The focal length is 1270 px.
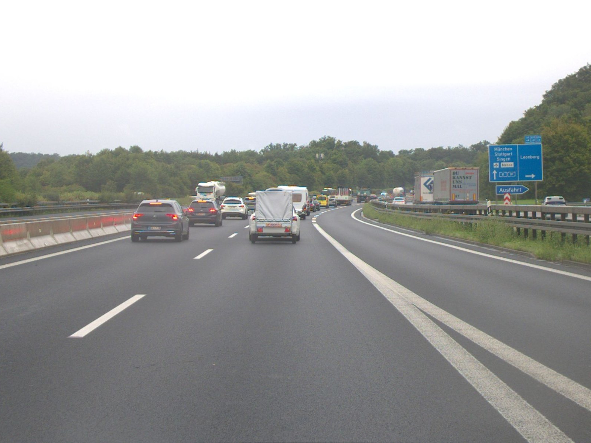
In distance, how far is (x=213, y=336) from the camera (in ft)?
45.0

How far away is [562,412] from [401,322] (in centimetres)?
679

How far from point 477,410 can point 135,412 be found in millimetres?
2461

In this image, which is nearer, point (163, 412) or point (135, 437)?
point (135, 437)

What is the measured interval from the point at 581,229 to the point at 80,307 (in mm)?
19826

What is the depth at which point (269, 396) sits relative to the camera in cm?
983

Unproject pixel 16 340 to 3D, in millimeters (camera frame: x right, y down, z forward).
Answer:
(-2990, 1263, 13571)

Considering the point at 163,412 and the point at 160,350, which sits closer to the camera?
the point at 163,412

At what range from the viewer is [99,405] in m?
9.36

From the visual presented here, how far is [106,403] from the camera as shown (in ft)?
30.9

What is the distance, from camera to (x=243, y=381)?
34.7 ft

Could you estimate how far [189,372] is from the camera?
11075mm

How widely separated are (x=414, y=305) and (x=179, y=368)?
737 cm

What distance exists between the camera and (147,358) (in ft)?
39.1

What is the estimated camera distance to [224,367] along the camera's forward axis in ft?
37.5

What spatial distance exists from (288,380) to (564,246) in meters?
25.3

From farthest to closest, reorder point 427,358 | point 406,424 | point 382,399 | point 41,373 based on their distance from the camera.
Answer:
point 427,358
point 41,373
point 382,399
point 406,424

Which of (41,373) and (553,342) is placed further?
(553,342)

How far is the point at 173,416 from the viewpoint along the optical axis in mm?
8839

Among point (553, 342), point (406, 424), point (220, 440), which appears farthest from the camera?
point (553, 342)

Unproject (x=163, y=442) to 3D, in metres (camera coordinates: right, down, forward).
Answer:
(-0.83, 1.38, 7.97)

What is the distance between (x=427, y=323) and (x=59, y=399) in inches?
274

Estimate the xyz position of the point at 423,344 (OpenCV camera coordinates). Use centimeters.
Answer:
(134, 128, 1324)
